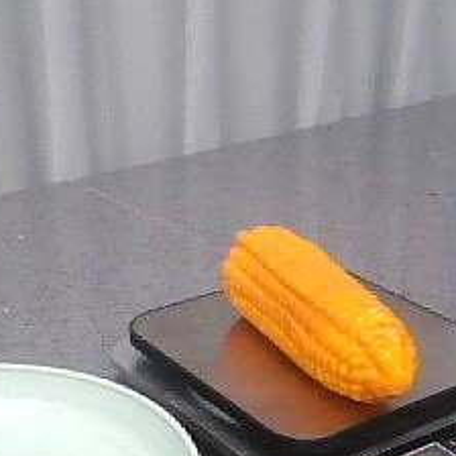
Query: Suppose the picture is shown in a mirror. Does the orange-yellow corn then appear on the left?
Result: Yes
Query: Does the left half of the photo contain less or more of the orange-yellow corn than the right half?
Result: Less
